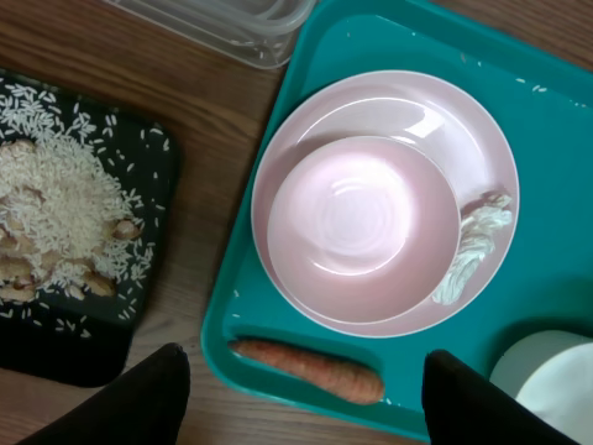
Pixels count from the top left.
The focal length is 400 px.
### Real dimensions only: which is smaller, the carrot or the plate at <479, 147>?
The carrot

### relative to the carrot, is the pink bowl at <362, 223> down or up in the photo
Up

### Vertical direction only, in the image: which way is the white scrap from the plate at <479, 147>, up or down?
Down

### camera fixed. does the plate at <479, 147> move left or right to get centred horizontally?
Left

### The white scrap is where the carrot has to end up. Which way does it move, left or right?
Right

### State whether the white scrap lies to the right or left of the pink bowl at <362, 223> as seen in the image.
Right

